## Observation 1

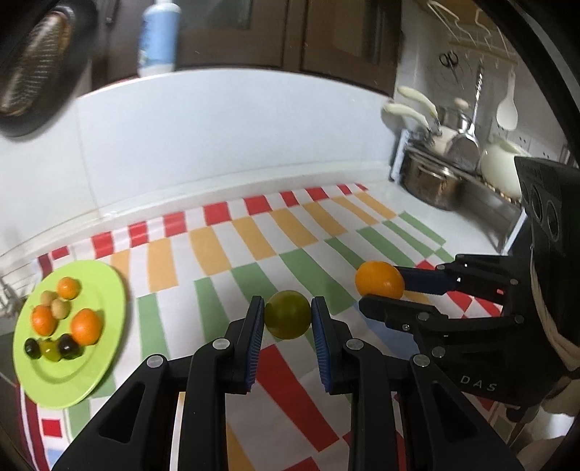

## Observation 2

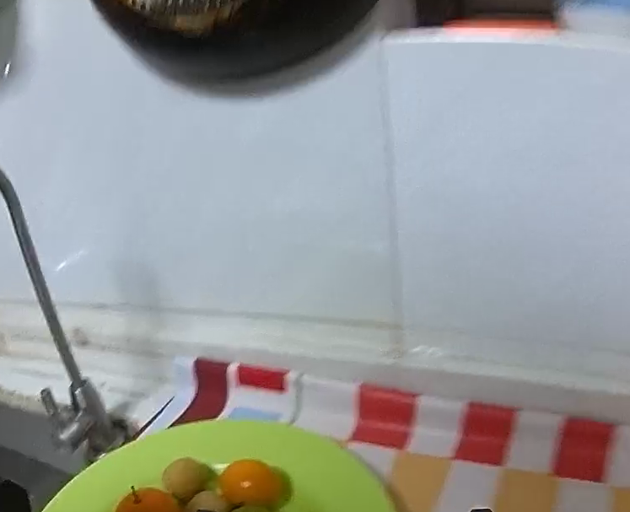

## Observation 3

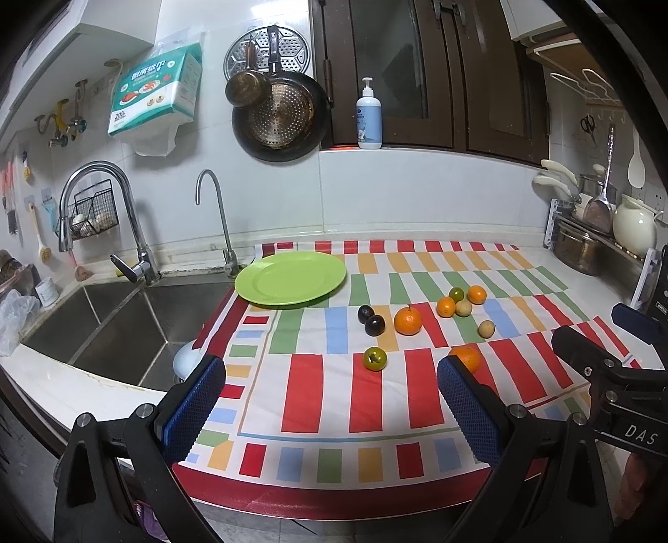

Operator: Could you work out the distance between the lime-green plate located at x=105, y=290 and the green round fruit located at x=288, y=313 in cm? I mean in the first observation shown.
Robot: 24.0
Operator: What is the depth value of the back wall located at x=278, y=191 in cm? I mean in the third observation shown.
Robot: 59.3
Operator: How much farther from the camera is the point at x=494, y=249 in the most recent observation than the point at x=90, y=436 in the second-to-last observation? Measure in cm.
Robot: 24.7
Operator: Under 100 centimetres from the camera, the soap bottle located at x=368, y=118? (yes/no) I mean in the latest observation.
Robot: yes
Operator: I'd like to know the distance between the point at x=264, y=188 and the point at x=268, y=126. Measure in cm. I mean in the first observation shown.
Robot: 11.7
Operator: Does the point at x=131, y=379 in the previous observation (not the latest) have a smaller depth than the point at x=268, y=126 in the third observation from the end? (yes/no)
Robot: no
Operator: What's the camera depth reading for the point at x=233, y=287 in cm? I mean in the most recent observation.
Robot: 50.6
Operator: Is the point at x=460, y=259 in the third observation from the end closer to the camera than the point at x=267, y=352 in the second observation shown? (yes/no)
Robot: yes
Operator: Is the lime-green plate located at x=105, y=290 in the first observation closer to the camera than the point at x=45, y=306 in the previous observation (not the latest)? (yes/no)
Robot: yes
